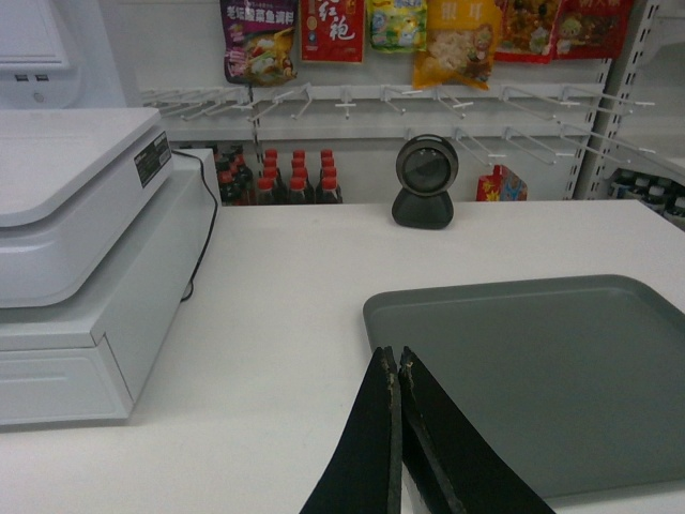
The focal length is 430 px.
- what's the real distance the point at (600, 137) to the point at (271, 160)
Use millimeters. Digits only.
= 868
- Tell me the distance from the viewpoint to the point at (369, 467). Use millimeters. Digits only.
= 65
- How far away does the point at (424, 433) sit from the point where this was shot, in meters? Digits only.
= 0.074
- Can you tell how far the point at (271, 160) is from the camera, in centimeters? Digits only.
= 102.6
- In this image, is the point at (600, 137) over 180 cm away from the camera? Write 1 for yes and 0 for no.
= 0
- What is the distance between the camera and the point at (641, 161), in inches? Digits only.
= 41.7
